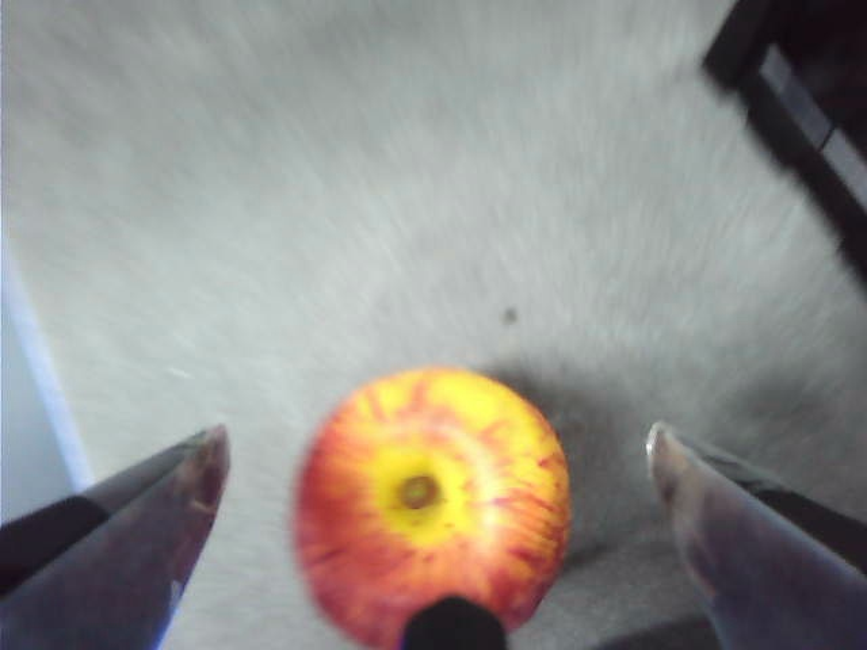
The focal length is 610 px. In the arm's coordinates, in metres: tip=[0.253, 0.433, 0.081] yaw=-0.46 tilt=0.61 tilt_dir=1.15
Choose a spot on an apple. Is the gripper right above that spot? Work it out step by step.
Apple: at (431, 493)
Going straight down, the gripper lands at: (443, 441)
Error right in the image ~ -0.003 m
Error up in the image ~ -0.010 m
Image right, in the arm's axes = (cos(yaw), sin(yaw)) = (cos(-0.46), sin(-0.46)) = (0.896, -0.444)
Image up, in the arm's axes = (-sin(yaw), cos(yaw)) = (0.444, 0.896)
Move = error right * image right + error up * image up = -0.003 * (0.896, -0.444) + (-0.010) * (0.444, 0.896) = (-0.007, -0.008) m
Goal = tip + move = (0.253, 0.433) + (-0.007, -0.008) = (0.246, 0.425) m
Length of the move = sqrt((-0.007)**2 + (-0.008)**2) = 0.011 m
Lined up (within 0.02 m)? 0.011 < 0.02, so yes
